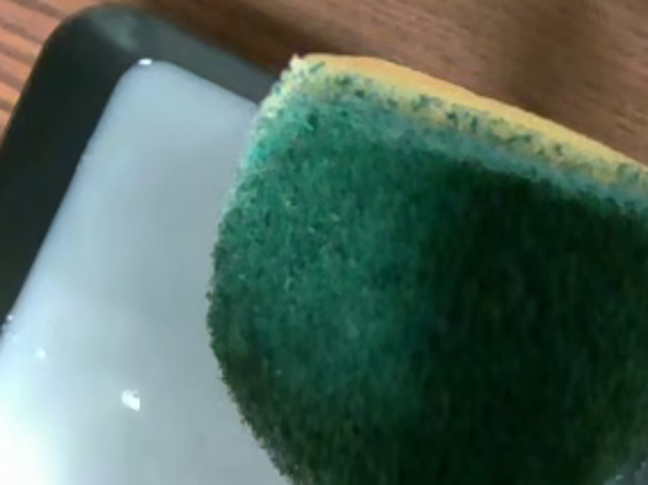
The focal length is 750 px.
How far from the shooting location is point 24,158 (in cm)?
27.0

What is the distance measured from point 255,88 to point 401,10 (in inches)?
2.48

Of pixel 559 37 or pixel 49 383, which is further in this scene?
pixel 49 383

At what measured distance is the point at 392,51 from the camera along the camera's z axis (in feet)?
0.942

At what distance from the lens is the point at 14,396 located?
0.996ft

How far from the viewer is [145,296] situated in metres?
0.297

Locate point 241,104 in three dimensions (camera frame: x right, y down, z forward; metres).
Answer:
(-0.029, -0.052, 0.292)

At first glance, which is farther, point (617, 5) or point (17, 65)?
point (17, 65)

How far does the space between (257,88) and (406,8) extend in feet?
0.210

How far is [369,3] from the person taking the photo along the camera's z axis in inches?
11.36

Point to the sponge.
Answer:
(456, 358)

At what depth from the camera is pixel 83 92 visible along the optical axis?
0.283m

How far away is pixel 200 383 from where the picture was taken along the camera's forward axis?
0.294 m

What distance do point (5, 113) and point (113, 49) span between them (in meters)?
0.056

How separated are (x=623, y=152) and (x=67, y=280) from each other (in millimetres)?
219

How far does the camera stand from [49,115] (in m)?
0.272

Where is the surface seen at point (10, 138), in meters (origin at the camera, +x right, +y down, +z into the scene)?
(-0.099, -0.033, 0.260)

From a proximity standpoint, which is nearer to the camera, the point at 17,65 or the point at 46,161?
the point at 46,161
